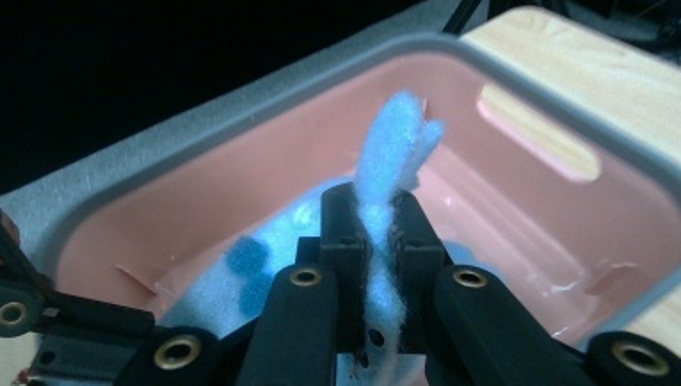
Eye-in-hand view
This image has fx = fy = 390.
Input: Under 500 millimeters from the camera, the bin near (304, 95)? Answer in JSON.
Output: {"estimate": true}
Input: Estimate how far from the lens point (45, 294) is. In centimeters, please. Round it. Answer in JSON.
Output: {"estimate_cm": 8}
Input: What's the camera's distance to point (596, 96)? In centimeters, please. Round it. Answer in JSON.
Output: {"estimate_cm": 32}
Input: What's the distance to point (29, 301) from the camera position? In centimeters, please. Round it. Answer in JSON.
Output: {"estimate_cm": 9}
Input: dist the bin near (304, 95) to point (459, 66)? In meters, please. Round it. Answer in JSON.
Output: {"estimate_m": 0.10}
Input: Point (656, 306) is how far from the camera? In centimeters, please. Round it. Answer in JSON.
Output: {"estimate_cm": 22}
